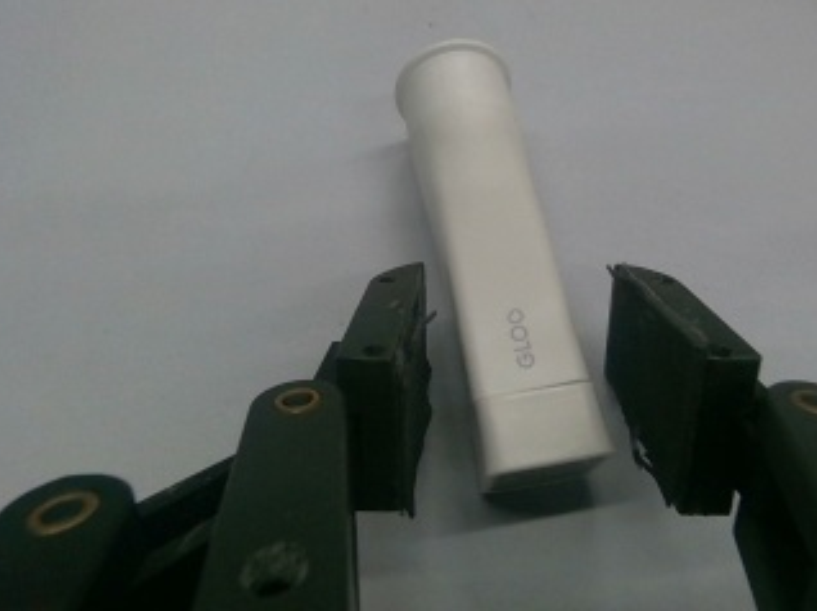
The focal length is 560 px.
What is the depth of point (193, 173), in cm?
13.3
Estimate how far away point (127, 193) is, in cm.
13.0
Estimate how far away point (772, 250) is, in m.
0.12
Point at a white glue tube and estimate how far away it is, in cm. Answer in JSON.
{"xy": [543, 440], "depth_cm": 8.4}
